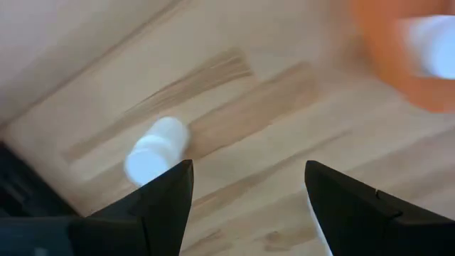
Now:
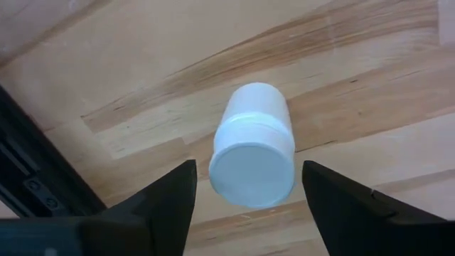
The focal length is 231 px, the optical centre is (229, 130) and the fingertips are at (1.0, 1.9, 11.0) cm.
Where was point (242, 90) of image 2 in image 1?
[157, 122]
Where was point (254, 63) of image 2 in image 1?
[162, 106]
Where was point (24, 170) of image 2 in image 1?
[21, 197]
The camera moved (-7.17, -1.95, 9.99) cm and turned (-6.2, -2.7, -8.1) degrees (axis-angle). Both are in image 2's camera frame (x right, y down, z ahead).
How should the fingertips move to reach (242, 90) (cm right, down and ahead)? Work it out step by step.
In image 1: (157, 122)
Lens distortion: small
With the camera's turn undone = (157, 122) rotated by (6.2, 2.7, 8.1) degrees = (172, 88)
Shift in x = 172 − 242 = -70 px
Pixels from centre = 172 − 229 = -57 px
Depth = (focal length × move right − pixels from centre × move ahead) / shift = (231 × (-7.17) − (-57) × 9.99) / (-70) = (-1656.27 − (-569.43)) / (-70) = -1086.84 / (-70) = 15.5 cm
Right of the camera = (x − centre x) × depth / focal length = (242 − 229) × 15.5 / 231 = 0.9 cm
Down from the camera = (y − centre y) × depth / focal length = (90 − 130) × 15.5 / 231 = -2.7 cm
Offset = (right, down, depth) − fingertips = (0.9, -2.7, 15.5) − (1.0, 1.9, 11.0) = (-0.1, -4.6, 4.5) cm
If I closed now, would that point be between the fingertips? no
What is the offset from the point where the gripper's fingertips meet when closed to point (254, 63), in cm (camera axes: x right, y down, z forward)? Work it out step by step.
In image 1: (162, 106)
Lens distortion: small
With the camera's turn undone = (162, 106) rotated by (6.2, 2.7, 8.1) degrees = (178, 72)
Shift in x = 178 − 254 = -76 px
Pixels from centre = 178 − 229 = -51 px
Depth = (focal length × move right − pixels from centre × move ahead) / shift = (231 × (-7.17) − (-51) × 9.99) / (-76) = (-1656.27 − (-509.49)) / (-76) = -1146.78 / (-76) = 15.1 cm
Right of the camera = (x − centre x) × depth / focal length = (254 − 229) × 15.1 / 231 = 1.6 cm
Down from the camera = (y − centre y) × depth / focal length = (63 − 130) × 15.1 / 231 = -4.4 cm
Offset = (right, down, depth) − fingertips = (1.6, -4.4, 15.1) − (1.0, 1.9, 11.0) = (0.6, -6.3, 4.1) cm
If I closed now, would that point be between the fingertips? no
